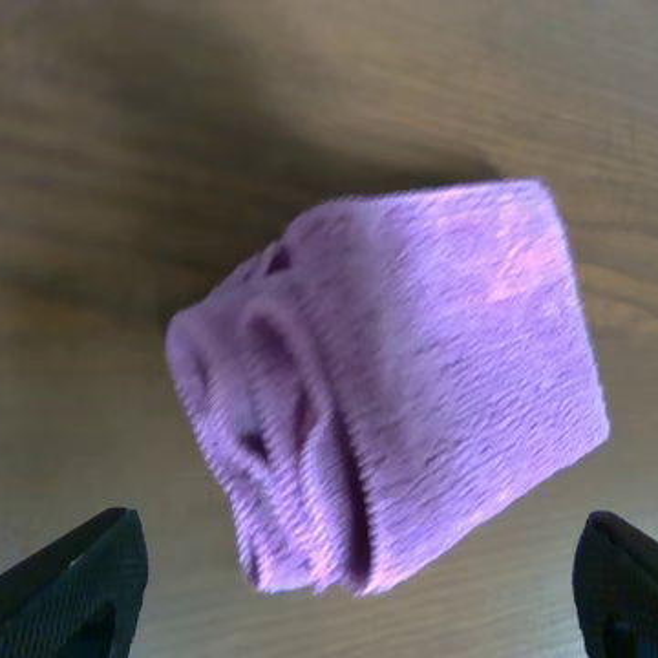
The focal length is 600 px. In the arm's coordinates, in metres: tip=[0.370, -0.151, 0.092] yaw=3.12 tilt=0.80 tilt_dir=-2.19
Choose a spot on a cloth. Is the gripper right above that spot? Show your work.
Cloth: pixel (381, 359)
Going straight down, the gripper lands at: (184, 489)
Gap right in the image ~ 0.030 m
Gap up in the image ~ 0.036 m
Image right, in the arm's axes = (cos(yaw), sin(yaw)) = (cos(3.12), sin(3.12)) = (-1.000, 0.022)
Image up, in the arm's axes = (-sin(yaw), cos(yaw)) = (-0.022, -1.000)
Move = gap right * image right + gap up * image up = 0.030 * (-1.000, 0.022) + 0.036 * (-0.022, -1.000) = (-0.031, -0.035) m
Target = tip + move = (0.370, -0.151) + (-0.031, -0.035) = (0.339, -0.186) m
Length of the move = sqrt((-0.031)**2 + (-0.035)**2) = 0.047 m
Lined up (within 0.02 m)? 0.047 >= 0.02, so no
